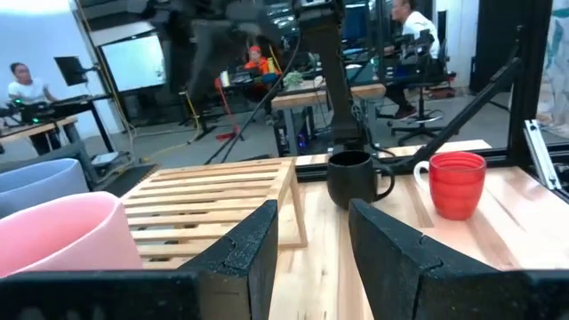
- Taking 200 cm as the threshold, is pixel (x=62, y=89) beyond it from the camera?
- yes
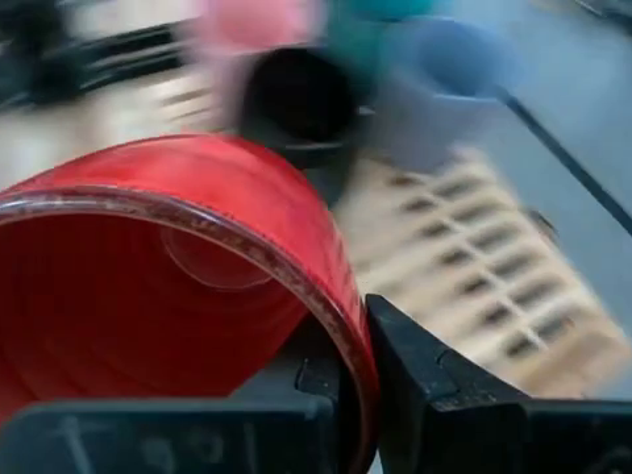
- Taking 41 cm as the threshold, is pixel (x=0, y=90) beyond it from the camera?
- yes
